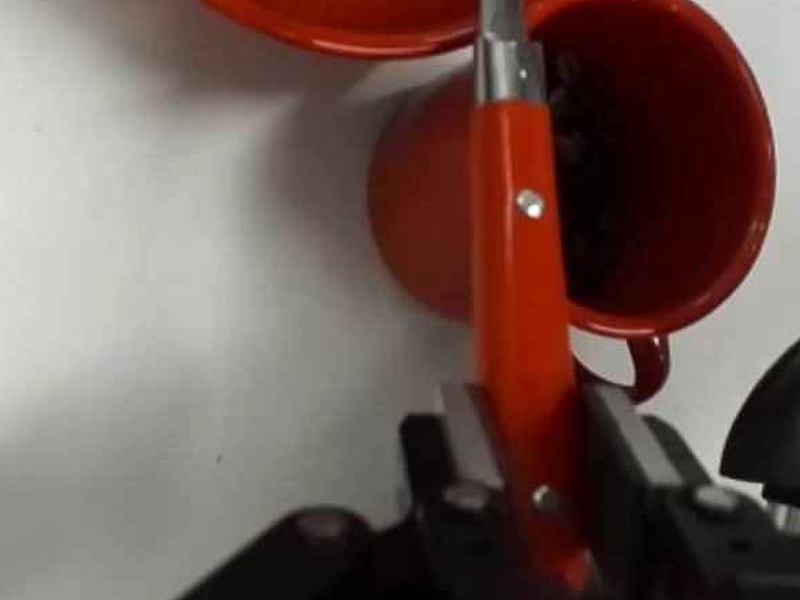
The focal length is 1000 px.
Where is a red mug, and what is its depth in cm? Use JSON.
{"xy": [643, 37], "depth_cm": 26.3}
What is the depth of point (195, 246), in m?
0.292
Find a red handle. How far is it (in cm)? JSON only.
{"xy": [522, 351], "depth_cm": 16.8}
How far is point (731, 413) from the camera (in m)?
0.360
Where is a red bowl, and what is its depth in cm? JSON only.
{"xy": [376, 7], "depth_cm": 29.3}
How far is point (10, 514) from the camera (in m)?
0.272
